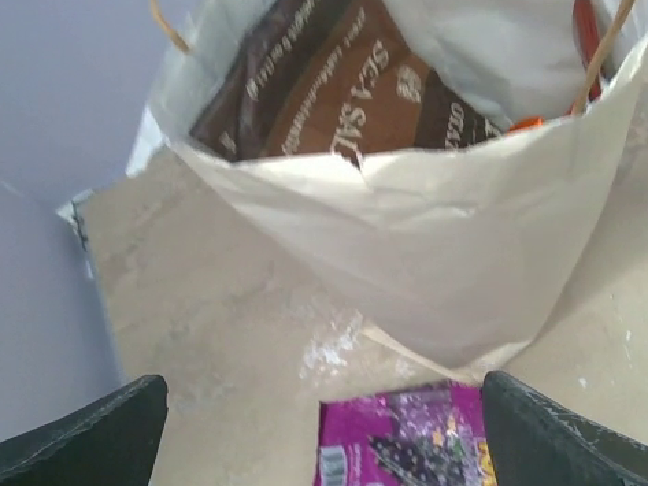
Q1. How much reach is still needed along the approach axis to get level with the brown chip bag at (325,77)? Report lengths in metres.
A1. 0.279 m

